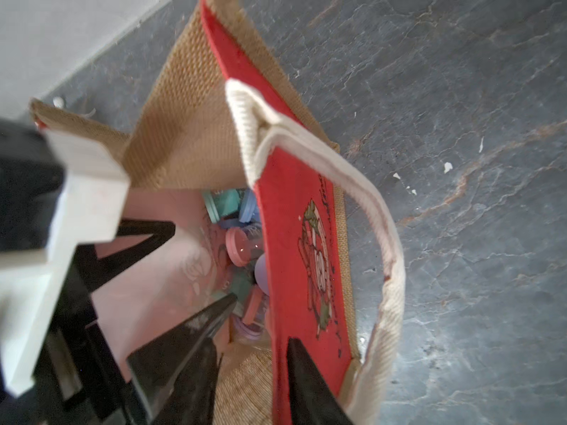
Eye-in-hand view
(1) Please determine whether the hourglasses @ (x=240, y=247) is closer to the camera than point (x=123, y=194).
Solution: no
(2) Depth to point (x=464, y=238), please. Answer in centimeters.
Solution: 27.5cm, roughly.
(3) i need the depth for point (x=537, y=193)
Answer in centimeters.
Solution: Approximately 25.9cm.
(4) Please estimate how far point (x=537, y=193) lies from the hourglasses @ (x=240, y=247). Answer in centimeters.
Solution: roughly 29.5cm
(5) Work out how far point (x=464, y=238) is from point (x=13, y=65). Answer in centimeters.
Solution: Around 87.0cm.
(6) nearer the camera? point (x=13, y=65) or point (x=13, y=187)
Solution: Point (x=13, y=187) is closer to the camera.
(7) Between point (x=116, y=378) and point (x=120, y=197), which is nearer the lens?
Solution: Going with point (x=120, y=197).
(8) Please give distance of point (x=123, y=194) from point (x=13, y=187). Answer in centimeters.
Solution: 2.7cm
